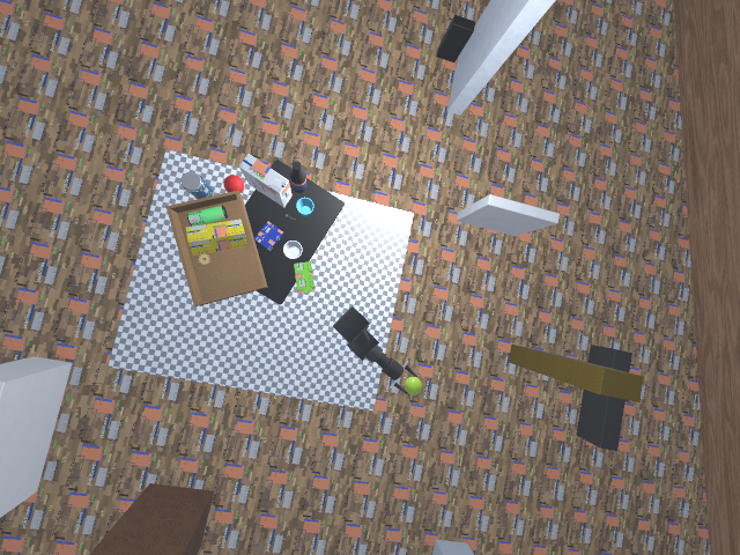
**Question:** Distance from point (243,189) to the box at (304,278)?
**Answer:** Approximately 1.4 ft

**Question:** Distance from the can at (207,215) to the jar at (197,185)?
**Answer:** Approximately 0.4 ft

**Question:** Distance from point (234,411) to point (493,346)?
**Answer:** Approximately 5.7 ft

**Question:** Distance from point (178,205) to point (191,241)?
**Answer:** Approximately 0.5 ft

